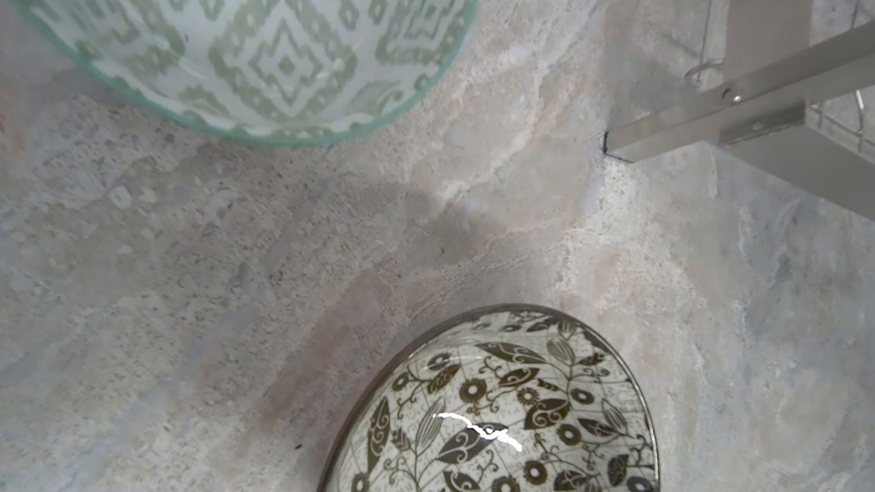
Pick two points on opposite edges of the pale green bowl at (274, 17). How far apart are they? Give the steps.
Real span ≈ 9.6 cm
Edges: (31, 20), (471, 20)
Apparent span = 471 − 31 = 440 px
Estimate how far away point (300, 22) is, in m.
0.146
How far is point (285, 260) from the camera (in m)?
0.156
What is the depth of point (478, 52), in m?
0.185
